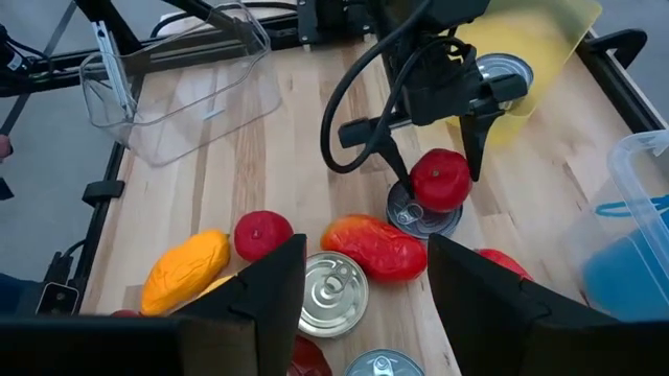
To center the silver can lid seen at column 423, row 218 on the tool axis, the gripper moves 3.5 in to the right and 4.3 in down.
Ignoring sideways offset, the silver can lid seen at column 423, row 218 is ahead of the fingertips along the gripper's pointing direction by 10.0 in.
